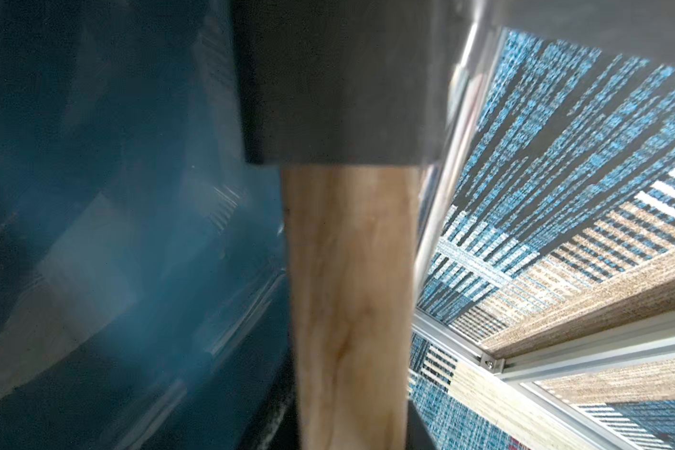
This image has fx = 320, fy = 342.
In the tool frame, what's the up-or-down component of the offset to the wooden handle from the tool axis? 6.8 cm up
